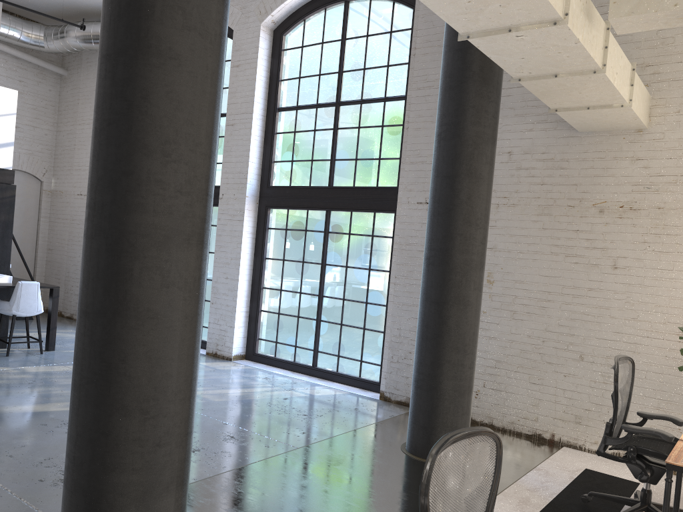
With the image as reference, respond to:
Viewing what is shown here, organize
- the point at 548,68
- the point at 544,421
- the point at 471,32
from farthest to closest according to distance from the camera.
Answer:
the point at 544,421 > the point at 548,68 > the point at 471,32

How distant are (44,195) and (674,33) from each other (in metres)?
10.6

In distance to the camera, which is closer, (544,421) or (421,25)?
(544,421)

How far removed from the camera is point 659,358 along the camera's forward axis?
519 cm

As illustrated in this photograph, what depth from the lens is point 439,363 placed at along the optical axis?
16.0 feet

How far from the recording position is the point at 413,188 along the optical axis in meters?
6.71

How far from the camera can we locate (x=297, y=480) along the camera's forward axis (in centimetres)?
423

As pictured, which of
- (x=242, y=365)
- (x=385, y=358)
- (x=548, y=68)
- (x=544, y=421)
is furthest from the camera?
(x=242, y=365)

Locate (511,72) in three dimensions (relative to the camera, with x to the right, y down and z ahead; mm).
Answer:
(1184, -1340, 4108)

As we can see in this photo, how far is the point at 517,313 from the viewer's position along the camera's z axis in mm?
5945

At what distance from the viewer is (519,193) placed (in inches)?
236

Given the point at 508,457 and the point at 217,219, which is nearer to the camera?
the point at 508,457

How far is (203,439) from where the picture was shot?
4925 mm

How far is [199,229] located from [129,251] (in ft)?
1.00

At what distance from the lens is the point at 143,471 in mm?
2409

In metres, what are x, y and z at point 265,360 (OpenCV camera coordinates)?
(-1.06, 1.34, 8.30)

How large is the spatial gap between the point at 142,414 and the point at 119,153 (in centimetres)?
105

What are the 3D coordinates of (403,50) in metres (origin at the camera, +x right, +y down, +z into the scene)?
(0.75, -2.63, 7.23)

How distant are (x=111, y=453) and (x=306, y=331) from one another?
561 centimetres

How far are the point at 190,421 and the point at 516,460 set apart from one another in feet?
11.4

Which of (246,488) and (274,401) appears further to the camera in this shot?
(274,401)

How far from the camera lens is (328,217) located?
7788mm

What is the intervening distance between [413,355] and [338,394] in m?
1.02
